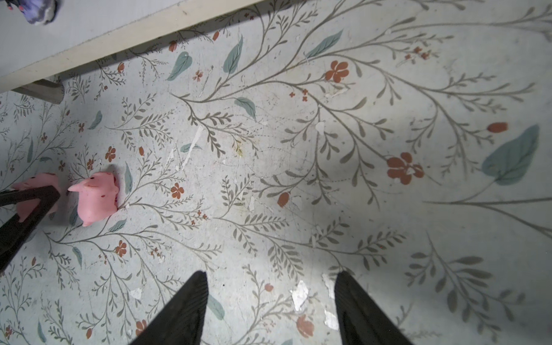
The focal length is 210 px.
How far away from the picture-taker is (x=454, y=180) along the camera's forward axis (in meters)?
0.119

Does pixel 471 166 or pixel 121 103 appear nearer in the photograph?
pixel 471 166

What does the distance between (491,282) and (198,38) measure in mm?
266

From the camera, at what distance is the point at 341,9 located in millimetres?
146

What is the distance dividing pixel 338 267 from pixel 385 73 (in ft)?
0.404

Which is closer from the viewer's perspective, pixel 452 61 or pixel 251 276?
pixel 452 61

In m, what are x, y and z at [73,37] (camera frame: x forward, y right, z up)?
(0.148, -0.153, 0.096)

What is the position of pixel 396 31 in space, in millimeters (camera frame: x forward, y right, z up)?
(133, 79, 87)

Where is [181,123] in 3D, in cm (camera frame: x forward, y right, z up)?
(19.0, -8.9, 4.3)

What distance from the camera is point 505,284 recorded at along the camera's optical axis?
0.109m

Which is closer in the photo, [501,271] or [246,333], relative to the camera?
[501,271]

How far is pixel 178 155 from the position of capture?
7.44 inches

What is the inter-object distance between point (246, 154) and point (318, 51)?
0.091 metres

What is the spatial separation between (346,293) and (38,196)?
301 millimetres

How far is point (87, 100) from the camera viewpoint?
0.801ft

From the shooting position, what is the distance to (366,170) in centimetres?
13.4

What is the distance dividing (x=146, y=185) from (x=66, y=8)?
146 mm

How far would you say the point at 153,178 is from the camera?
0.198 meters

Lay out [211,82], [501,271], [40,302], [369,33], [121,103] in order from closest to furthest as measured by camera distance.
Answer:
[501,271] < [369,33] < [211,82] < [121,103] < [40,302]

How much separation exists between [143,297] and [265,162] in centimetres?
16.6

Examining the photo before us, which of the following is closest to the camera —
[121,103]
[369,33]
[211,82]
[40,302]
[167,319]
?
[167,319]

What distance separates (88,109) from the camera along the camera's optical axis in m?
0.242

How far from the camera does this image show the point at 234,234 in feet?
0.538
